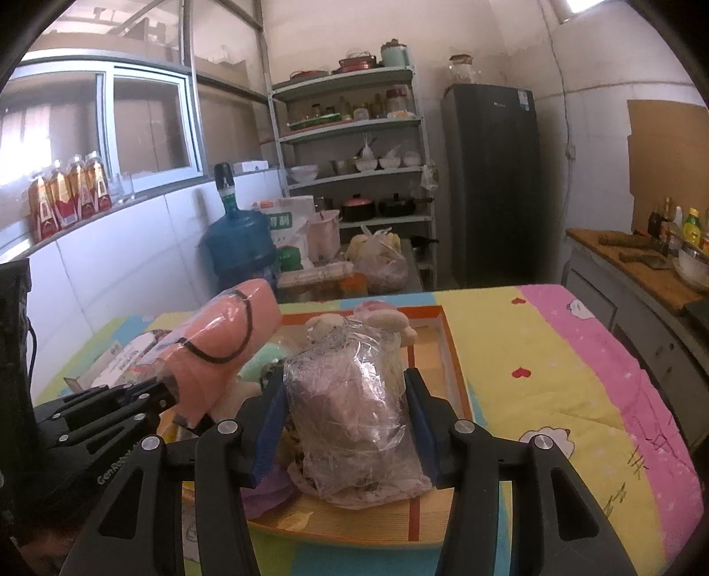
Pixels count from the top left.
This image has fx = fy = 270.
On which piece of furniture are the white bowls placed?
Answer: On the metal shelving rack.
does the camera sit more than 300 mm from the colourful mat seen at (554,368)
Write 1 for yes and 0 for no.
Answer: 0
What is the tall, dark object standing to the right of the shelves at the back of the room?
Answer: It is a dark refrigerator.
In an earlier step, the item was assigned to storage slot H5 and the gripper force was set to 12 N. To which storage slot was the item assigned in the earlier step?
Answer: Slot H5.
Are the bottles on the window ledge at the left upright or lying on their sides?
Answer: They are upright.
Tell me the distance between the camera and the orange tray seen at (457,368). Report lengths in millimeters. Leave out the unit.
Answer: 201
How much distance separates the camera from the surface at (523,139), in millimeters? Leave out the unit.
Answer: 1191
